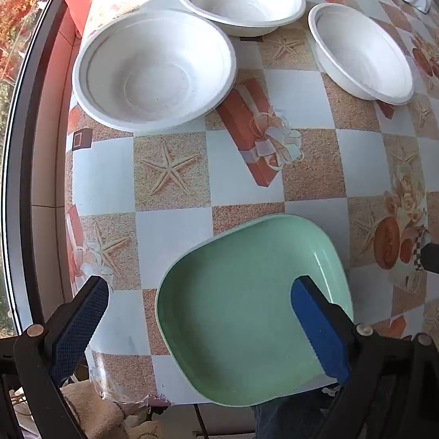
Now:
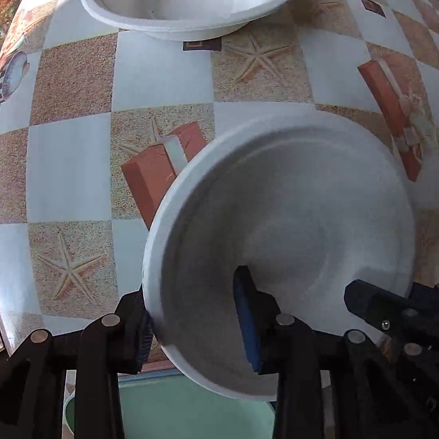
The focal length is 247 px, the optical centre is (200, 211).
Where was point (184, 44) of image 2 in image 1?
hidden
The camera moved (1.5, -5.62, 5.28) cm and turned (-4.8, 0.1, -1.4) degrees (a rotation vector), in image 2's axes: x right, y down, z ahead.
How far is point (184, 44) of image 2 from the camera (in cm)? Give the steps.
In image 1: hidden, so can't triangulate
Depth by eye ≈ 15.4 cm
